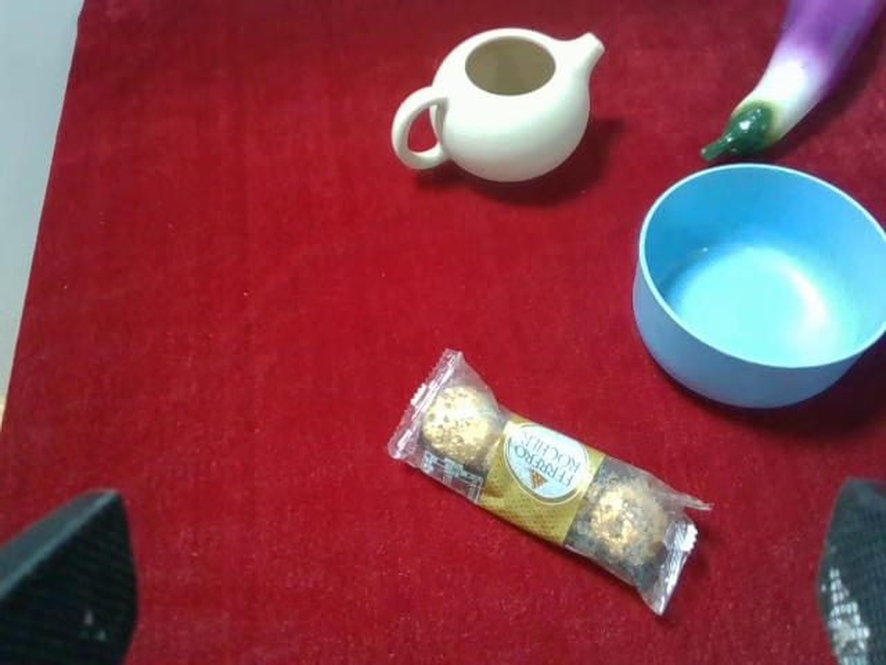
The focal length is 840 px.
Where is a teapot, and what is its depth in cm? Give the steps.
Location: (505, 97)
Endpoints: (408, 97), (589, 110)
Size in pixels = √((589 − 408)² + (110 − 97)²) = 181 px
Real size ≈ 9.8 cm
Depth = focal length × real size / size in pixels = 840 × 9.8 / 181 = 45.5 cm
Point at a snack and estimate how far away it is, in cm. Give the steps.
Location: (583, 499)
Endpoints: (414, 398), (686, 559)
Size in pixels = √((686 − 414)² + (559 − 398)²) = 316 px
Real size ≈ 13.3 cm
Depth = focal length × real size / size in pixels = 840 × 13.3 / 316 = 35.4 cm
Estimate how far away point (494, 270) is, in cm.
44.8
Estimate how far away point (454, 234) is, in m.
0.462
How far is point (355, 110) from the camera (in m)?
0.519
